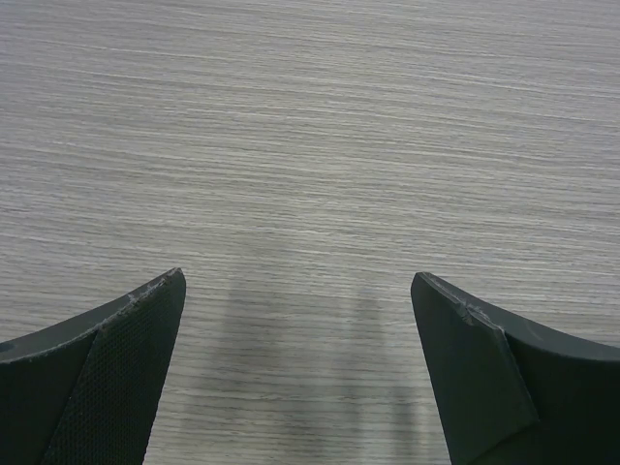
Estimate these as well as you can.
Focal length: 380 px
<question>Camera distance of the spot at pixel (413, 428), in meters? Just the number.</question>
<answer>0.179</answer>
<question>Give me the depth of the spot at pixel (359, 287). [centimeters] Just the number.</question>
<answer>20.8</answer>
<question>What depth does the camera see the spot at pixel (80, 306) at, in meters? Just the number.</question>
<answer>0.194</answer>
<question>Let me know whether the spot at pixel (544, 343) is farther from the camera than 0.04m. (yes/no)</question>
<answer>Yes</answer>
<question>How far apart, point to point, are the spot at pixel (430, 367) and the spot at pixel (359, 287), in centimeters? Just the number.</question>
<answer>7.8</answer>
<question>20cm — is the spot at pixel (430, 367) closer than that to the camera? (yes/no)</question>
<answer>Yes</answer>
